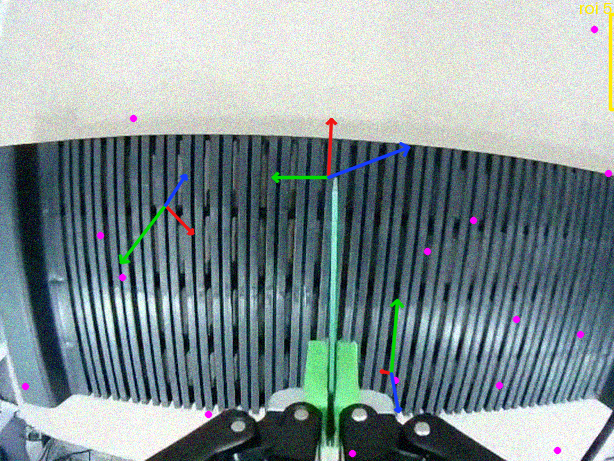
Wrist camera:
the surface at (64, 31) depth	21.5 cm.
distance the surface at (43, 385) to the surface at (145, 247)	12.6 cm.
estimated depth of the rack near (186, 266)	22.9 cm.
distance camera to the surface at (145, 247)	22.6 cm.
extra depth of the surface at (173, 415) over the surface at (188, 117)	4.0 cm.
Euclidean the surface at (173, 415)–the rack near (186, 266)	12.8 cm.
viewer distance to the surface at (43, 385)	22.1 cm.
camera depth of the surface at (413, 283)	23.4 cm.
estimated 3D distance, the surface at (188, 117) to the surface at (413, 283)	16.6 cm.
